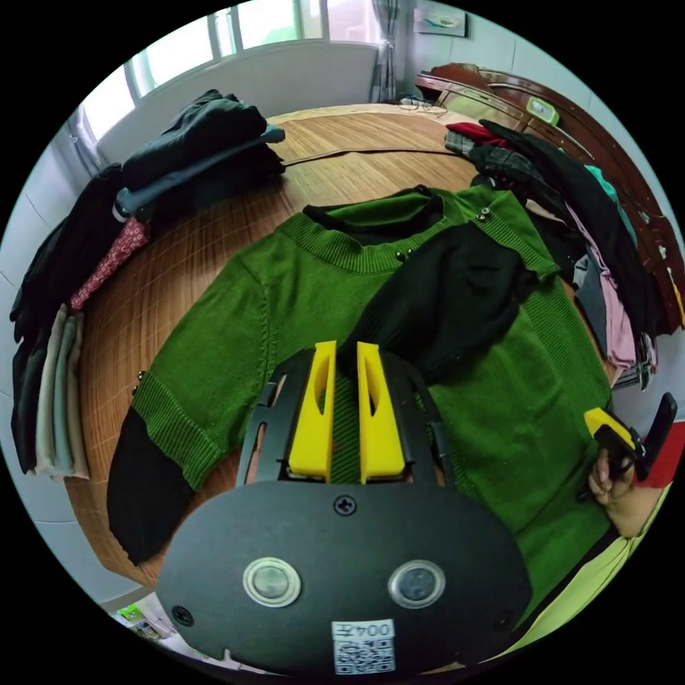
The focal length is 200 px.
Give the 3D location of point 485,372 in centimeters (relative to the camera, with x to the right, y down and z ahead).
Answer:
(15.9, 2.6, 19.5)

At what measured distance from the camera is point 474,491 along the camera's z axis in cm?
15.1

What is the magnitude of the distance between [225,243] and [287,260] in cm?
13.8

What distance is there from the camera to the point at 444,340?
20.5 centimetres

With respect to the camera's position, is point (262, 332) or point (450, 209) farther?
point (450, 209)

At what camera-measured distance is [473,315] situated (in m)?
0.211

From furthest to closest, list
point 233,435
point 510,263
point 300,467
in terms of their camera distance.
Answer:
point 510,263, point 233,435, point 300,467

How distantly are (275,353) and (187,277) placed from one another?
21.8cm

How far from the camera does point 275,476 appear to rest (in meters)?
0.057

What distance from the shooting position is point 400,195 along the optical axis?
284mm

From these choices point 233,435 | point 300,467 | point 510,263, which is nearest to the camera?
point 300,467

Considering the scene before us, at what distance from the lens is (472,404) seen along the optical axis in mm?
185

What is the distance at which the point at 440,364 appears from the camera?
0.195 metres

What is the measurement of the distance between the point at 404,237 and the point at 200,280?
0.309 m

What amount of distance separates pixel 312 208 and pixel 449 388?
30.7 cm

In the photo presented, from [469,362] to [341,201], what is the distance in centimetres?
31.7

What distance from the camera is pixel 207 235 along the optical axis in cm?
27.5

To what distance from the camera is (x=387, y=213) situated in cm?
26.2

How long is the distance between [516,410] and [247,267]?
0.378 meters

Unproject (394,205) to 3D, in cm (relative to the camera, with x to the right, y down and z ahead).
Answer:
(7.6, -22.7, 26.3)

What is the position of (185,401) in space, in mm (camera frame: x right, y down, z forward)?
(-185, 59, 183)

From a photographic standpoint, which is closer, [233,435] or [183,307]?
[233,435]
